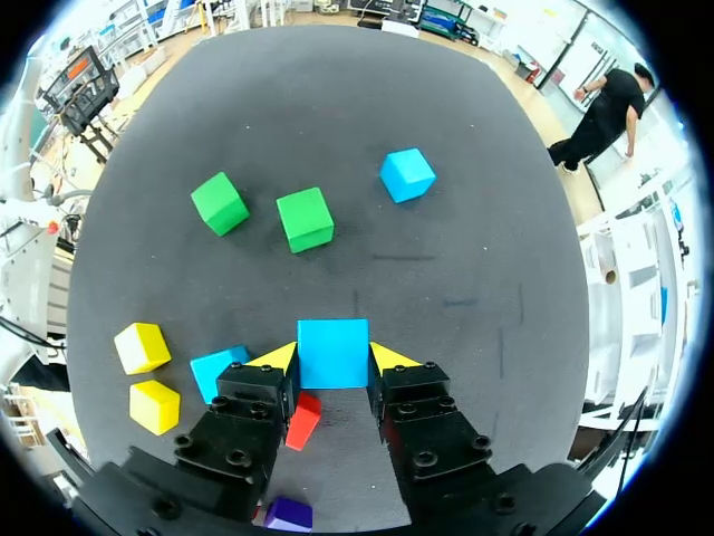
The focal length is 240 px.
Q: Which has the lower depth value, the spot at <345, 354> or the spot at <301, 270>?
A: the spot at <345, 354>
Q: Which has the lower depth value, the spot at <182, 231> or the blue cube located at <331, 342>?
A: the blue cube located at <331, 342>
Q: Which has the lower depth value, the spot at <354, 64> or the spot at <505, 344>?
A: the spot at <505, 344>
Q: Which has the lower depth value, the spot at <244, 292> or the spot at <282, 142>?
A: the spot at <244, 292>
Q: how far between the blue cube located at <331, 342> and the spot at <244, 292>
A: 3.4 inches
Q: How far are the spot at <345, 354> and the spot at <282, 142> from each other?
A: 7.3 inches
